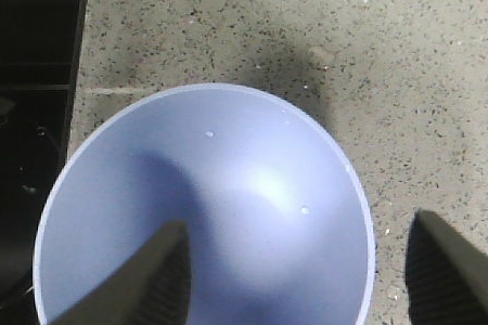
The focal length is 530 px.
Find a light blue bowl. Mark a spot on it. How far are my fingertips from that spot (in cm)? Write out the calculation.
Where the fingertips would meet: at (304, 255), depth ~ 11.7 cm
Light blue bowl: at (204, 232), depth ~ 29.3 cm
Ahead = object depth - fingertip depth = 29.3 - 11.7 = 17.6 cm
Right of the fingertips ~ -5.4 cm
Down from the fingertips ~ 3.5 cm
Distance = sqrt(ahead**2 + right**2 + down**2) = sqrt(17.6**2 + (-5.4)**2 + 3.5**2) = 18.7 cm
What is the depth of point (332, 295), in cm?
24.0
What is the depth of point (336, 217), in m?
0.252
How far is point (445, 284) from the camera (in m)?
0.092
